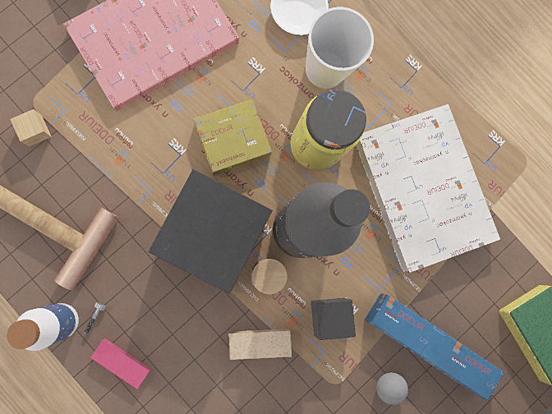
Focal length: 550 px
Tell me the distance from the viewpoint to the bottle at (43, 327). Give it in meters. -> The bottle at (43, 327) sits about 0.591 m away.
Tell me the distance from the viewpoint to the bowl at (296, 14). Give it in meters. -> The bowl at (296, 14) sits about 0.773 m away.
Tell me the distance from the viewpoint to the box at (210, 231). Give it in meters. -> The box at (210, 231) sits about 0.650 m away.
